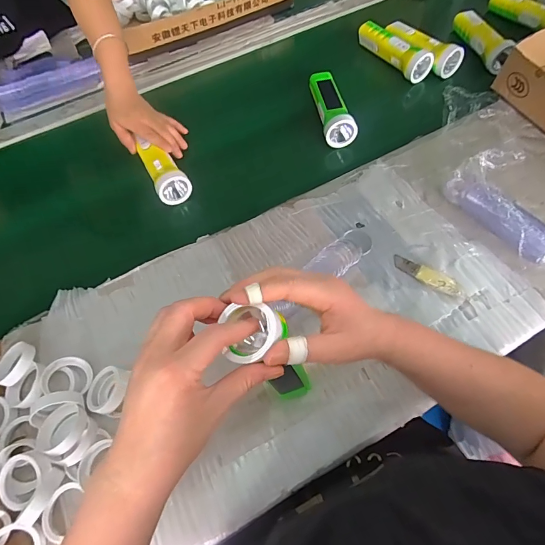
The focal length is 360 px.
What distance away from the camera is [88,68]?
2.114 feet

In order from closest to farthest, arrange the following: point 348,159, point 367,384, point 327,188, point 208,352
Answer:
1. point 208,352
2. point 367,384
3. point 327,188
4. point 348,159

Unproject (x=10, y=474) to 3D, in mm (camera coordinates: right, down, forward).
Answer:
(-275, 213, 377)

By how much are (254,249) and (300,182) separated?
8.43 inches

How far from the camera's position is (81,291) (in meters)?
0.494

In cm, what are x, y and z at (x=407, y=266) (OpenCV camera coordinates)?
(18.4, -0.8, 48.9)

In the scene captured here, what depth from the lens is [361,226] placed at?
524 millimetres

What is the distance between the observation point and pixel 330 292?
0.292 m

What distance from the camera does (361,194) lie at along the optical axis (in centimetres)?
54.8

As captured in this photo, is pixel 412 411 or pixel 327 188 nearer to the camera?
pixel 412 411

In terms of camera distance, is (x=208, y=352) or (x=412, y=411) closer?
(x=208, y=352)

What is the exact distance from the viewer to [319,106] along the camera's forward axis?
0.595 meters

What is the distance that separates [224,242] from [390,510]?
376mm

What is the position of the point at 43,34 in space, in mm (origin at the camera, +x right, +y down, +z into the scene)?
(-446, -465, 698)

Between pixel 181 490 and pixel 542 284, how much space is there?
49.9cm

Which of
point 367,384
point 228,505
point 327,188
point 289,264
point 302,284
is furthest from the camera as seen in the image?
point 327,188

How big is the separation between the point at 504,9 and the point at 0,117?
0.914 meters

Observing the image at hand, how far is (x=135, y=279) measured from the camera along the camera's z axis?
497 mm

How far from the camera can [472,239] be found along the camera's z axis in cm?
50.7

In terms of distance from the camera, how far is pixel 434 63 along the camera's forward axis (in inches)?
23.79

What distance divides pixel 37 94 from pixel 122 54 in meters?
0.195

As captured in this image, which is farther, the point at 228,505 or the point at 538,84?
the point at 538,84

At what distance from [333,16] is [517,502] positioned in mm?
796
